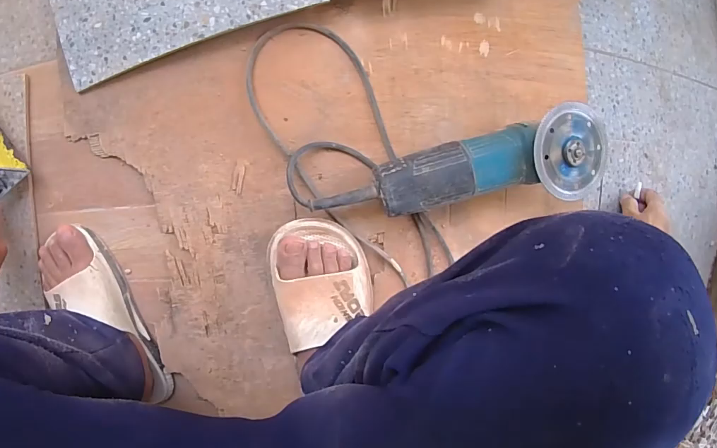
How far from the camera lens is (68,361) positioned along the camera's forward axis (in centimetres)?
31.1

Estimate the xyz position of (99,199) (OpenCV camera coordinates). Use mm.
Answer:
(-317, -36, 469)

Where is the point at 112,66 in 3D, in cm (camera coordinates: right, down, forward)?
(-26.5, -18.6, 40.8)

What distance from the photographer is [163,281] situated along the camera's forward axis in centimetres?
50.5

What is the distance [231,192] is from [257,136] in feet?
0.234

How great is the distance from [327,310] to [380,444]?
0.260 meters

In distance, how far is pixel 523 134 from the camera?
1.460 ft

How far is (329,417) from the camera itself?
295 mm

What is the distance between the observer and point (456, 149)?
45.0 centimetres

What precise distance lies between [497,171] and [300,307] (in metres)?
0.264

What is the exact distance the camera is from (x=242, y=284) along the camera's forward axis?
1.705ft

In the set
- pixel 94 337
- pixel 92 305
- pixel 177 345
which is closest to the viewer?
pixel 94 337

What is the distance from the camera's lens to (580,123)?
431mm

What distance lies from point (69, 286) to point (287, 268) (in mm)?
278

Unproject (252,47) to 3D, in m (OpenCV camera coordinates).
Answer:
(-0.107, -0.195, 0.436)

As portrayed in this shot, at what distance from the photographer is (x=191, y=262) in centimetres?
50.4

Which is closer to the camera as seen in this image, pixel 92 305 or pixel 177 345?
pixel 92 305

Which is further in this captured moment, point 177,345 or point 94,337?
point 177,345

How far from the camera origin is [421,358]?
0.223m

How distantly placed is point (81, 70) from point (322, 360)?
42.9cm

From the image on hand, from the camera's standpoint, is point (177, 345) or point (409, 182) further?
point (177, 345)

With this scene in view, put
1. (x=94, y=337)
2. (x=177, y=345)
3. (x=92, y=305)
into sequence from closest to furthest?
1. (x=94, y=337)
2. (x=92, y=305)
3. (x=177, y=345)

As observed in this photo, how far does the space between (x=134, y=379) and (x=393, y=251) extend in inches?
13.90
